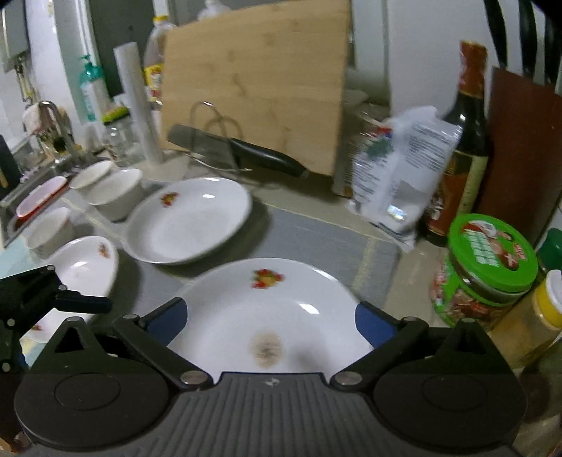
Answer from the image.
Q: Find the difference in distance from the camera, the surface at 337,246 versus the surface at 360,416. I need it in cm. A rough figure will do. Spell it out.
A: Twenty-six centimetres.
Q: Depth estimate for the surface at 429,80, please. I need it in cm. A rough figure will do. Spell it out.
A: Twenty-six centimetres.
Q: The surface at 203,236 is how far from the camera? I need it in cm. A rough figure will do. Spell it out.
A: Thirty-four centimetres.
Q: Tell me the distance between the camera and the surface at 359,118. I need it in cm. A rough figure will do. Spell it out.
A: Thirty-two centimetres.
